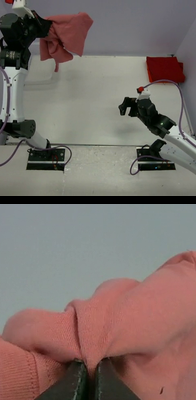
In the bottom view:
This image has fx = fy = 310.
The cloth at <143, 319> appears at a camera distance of 5.8 in.
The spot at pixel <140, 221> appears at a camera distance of 20.4 in.
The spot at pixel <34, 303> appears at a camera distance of 23.5 in.
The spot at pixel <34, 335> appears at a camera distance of 5.3 in.
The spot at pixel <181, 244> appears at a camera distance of 23.2 in.
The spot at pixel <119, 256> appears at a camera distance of 22.3 in.
